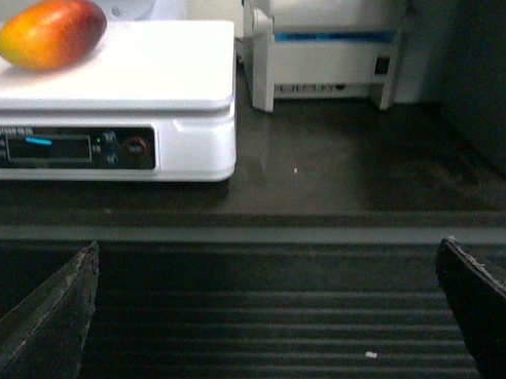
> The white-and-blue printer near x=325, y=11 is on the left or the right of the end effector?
right
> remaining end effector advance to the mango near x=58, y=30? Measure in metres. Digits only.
0.279
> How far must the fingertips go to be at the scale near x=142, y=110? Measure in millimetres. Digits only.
239
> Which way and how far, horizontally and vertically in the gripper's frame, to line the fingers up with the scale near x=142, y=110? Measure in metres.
left by 0.075, down by 0.053
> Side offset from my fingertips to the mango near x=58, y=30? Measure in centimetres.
left by 15.2
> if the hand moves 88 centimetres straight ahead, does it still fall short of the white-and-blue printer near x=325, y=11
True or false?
False.
